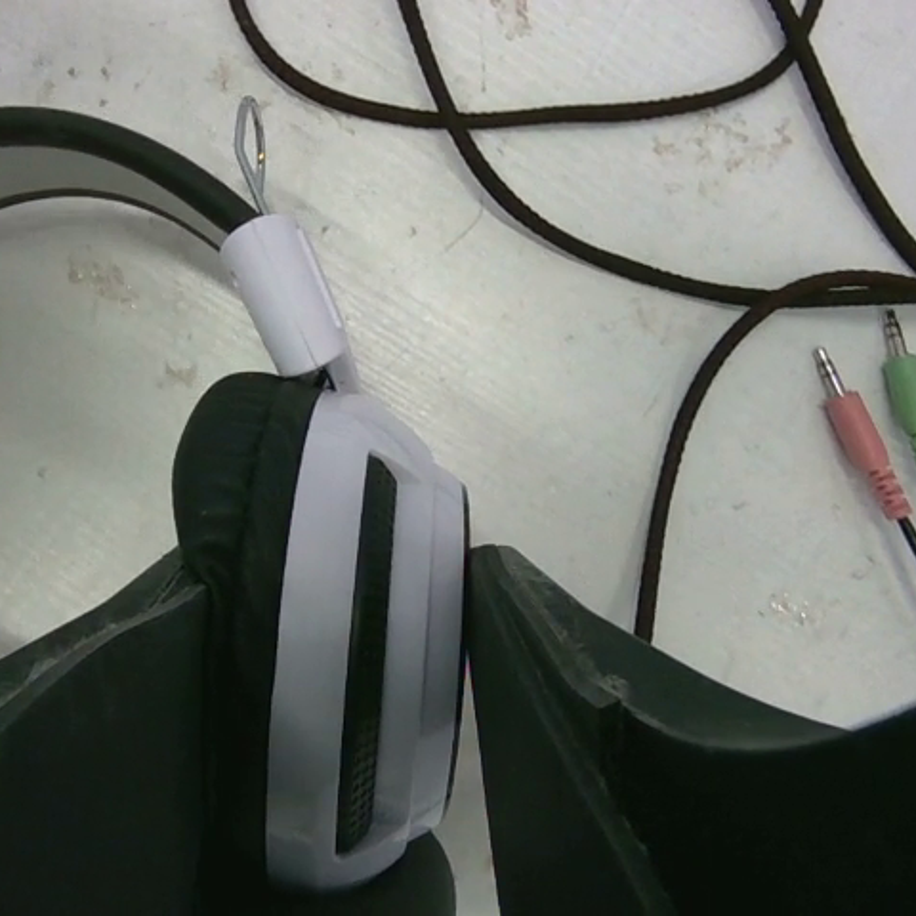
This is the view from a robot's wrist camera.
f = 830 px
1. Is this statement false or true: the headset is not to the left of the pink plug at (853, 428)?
False.
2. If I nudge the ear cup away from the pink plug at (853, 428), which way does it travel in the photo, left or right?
Left.
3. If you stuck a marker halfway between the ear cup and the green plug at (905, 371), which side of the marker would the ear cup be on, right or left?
Left.
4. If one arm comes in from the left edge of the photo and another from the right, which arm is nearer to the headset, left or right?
Left.
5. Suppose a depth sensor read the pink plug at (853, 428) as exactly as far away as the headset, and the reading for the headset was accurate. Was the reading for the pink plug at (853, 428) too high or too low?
Too low.
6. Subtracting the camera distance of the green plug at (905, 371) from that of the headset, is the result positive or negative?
Negative.
